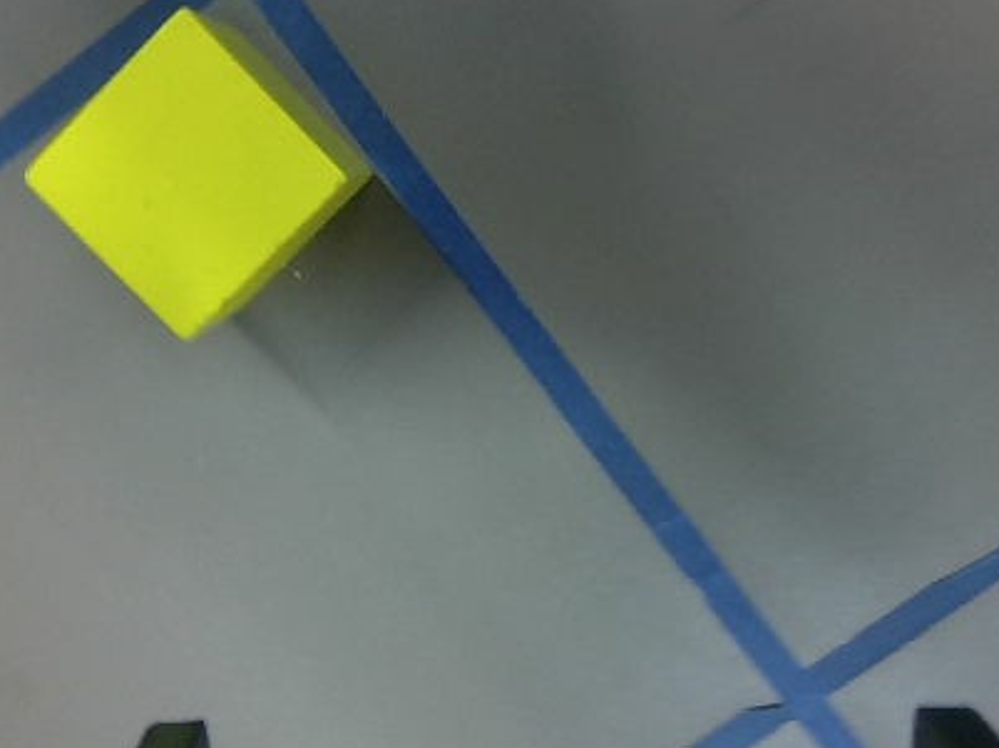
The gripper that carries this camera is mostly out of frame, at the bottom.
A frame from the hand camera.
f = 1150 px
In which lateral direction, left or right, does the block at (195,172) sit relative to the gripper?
Left

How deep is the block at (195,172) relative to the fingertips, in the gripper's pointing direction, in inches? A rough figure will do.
About 3 in

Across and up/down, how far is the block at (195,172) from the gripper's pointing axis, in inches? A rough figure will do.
Left: 3 in, up: 3 in

